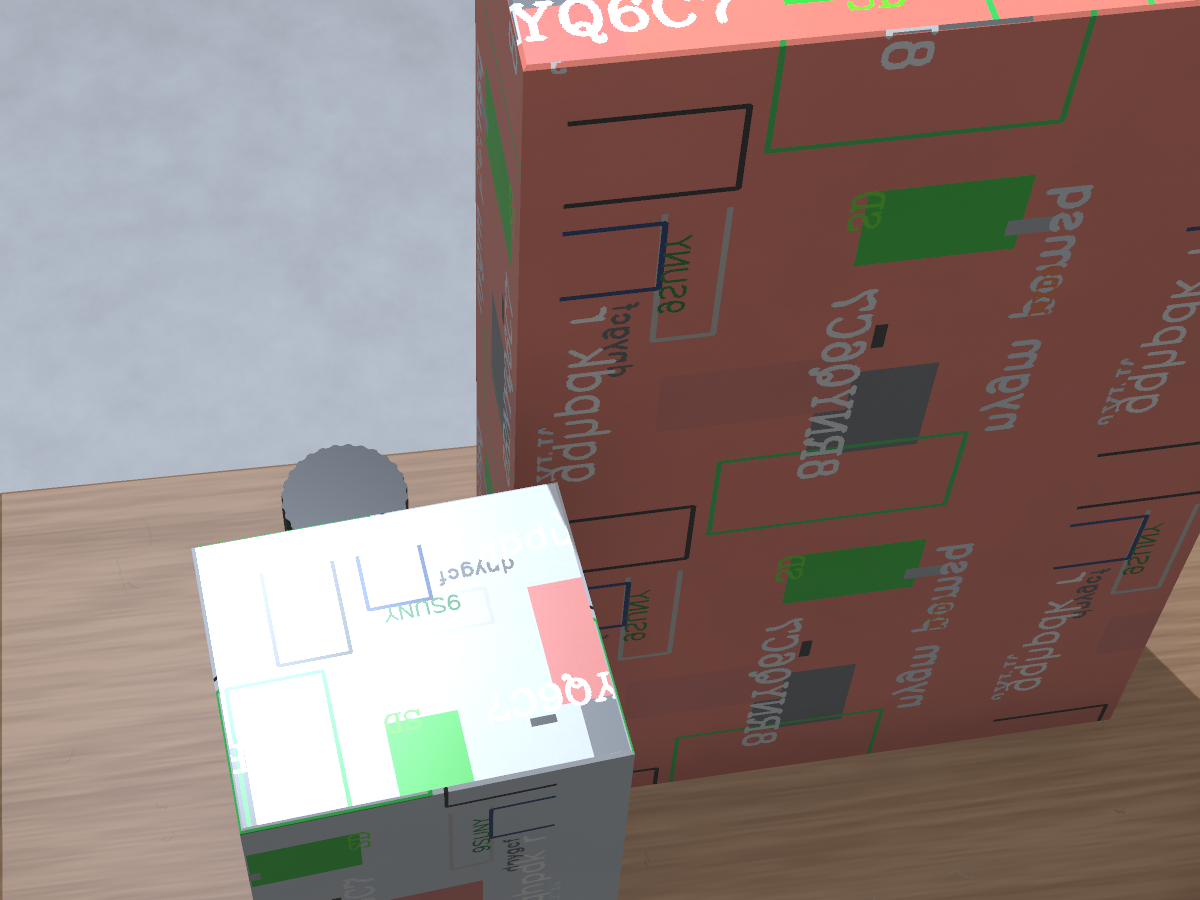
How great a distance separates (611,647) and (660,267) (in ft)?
0.507

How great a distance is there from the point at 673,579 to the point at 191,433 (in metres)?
1.248

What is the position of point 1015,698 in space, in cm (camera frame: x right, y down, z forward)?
(12.1, 7.3, 65.1)

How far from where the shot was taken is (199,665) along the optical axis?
672mm

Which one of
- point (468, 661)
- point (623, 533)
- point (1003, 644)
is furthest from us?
point (1003, 644)

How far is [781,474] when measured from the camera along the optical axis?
0.530 m

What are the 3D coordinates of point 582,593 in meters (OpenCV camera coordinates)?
(-0.004, 0.030, 0.465)

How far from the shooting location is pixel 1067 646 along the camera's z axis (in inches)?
24.80

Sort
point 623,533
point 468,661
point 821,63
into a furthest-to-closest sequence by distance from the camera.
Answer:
point 623,533, point 468,661, point 821,63

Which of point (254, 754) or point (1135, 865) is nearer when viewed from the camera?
point (254, 754)

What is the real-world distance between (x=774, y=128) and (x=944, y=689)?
25.4 centimetres

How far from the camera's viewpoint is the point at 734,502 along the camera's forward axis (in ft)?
1.761

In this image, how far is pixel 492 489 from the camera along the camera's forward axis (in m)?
0.572

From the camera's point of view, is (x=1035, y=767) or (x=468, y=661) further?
(x=1035, y=767)

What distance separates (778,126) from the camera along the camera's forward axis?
42.9 centimetres

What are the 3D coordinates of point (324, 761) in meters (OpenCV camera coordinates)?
(-0.054, 0.062, 0.440)

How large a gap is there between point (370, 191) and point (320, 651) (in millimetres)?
1491

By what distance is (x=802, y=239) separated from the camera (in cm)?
45.9

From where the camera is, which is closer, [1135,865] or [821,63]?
[821,63]

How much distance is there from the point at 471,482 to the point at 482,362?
0.532 ft

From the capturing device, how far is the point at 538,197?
434mm

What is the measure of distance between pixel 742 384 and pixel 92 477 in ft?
4.289

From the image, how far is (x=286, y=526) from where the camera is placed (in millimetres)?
691
